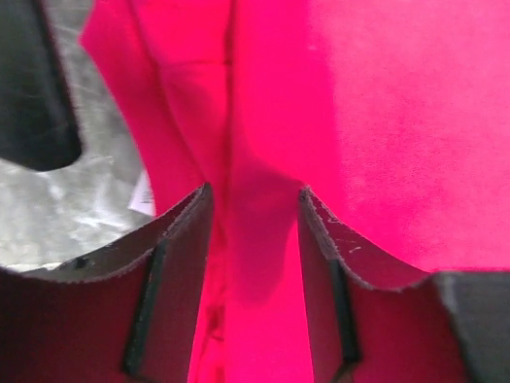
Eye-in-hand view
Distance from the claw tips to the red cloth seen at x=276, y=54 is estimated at 5.8cm.
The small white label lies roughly 5.2cm from the fingertips.
